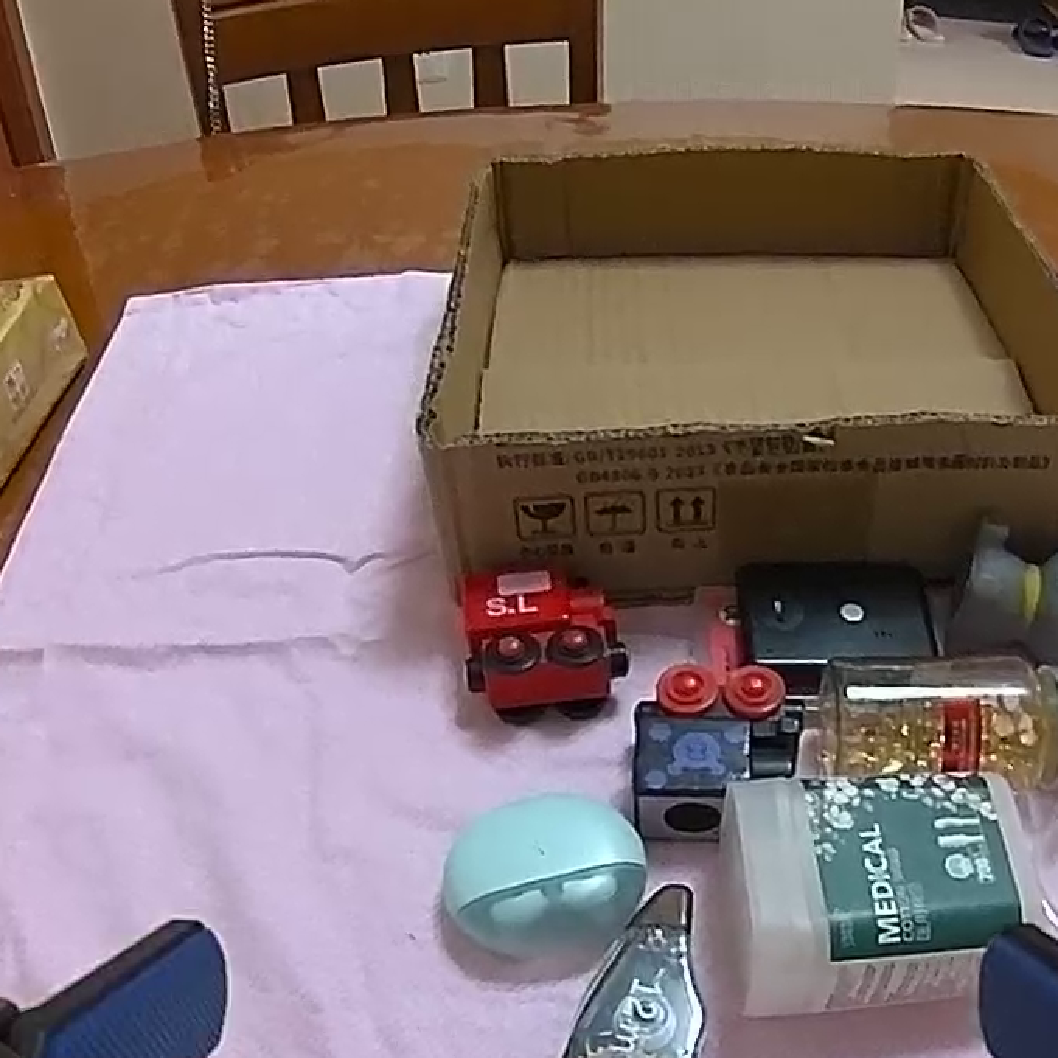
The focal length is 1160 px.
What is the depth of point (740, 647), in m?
0.389
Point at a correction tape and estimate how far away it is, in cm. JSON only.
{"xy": [626, 1054], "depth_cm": 30.0}
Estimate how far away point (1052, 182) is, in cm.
67.1
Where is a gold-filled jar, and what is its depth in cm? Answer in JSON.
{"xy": [960, 720], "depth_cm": 33.1}
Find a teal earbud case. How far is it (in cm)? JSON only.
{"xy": [544, 870], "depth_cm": 32.3}
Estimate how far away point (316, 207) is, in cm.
65.7
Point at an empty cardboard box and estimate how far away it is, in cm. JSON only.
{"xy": [782, 455], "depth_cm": 37.3}
